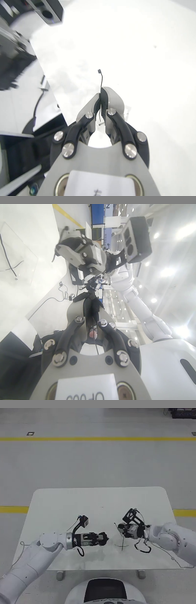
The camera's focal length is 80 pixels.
Operator: What's the camera-distance offset of point (112, 45) beyond point (176, 73) in mm?
Robot: 77 millimetres.
Operator: Depth to point (144, 144), please. Measure in mm.
Robot: 68 millimetres.
Operator: depth from camera for point (5, 111)
Measure in mm.
Robot: 1361 millimetres.
Operator: Point (157, 175) or point (148, 182), which one's closer?
Robot: Point (148, 182).
Operator: Check whether the distance from the camera to point (183, 19) is below 180 millimetres. (yes/no)
Robot: No.
